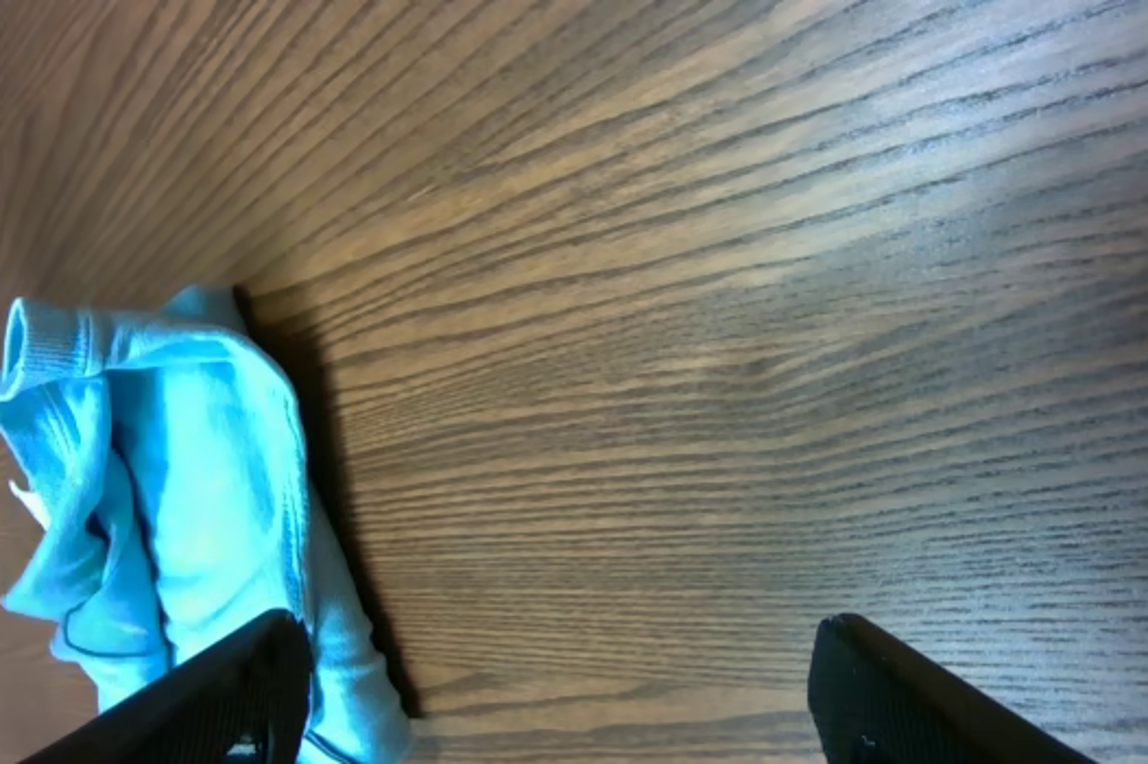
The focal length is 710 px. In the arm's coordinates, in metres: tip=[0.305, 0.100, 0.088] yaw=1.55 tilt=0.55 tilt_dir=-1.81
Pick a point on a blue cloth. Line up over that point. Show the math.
Blue cloth: pixel (140, 400)
Spot straight below the gripper: (768, 423)
Error right in the picture ≈ -0.223 m
Error up in the picture ≈ -0.024 m, after correcting for the viewing angle (in raw pixels, the point is above the landing spot)
Picture right, in the arm's axes = (cos(yaw), sin(yaw)) = (cos(1.55), sin(1.55)) = (0.021, 1.000)
Picture up, in the arm's axes = (-sin(yaw), cos(yaw)) = (-1.000, 0.021)
Move = error right × picture right + error up × picture up = -0.223 × (0.021, 1.000) + (-0.024) × (-1.000, 0.021) = (0.019, -0.224) m
Target = tip + move = (0.305, 0.100) + (0.019, -0.224) = (0.324, -0.124) m
Length of the move = √(0.019² + (-0.224)²) = 0.225 m
Lined up already (within 0.02 m)? 0.225 ≥ 0.02, so no
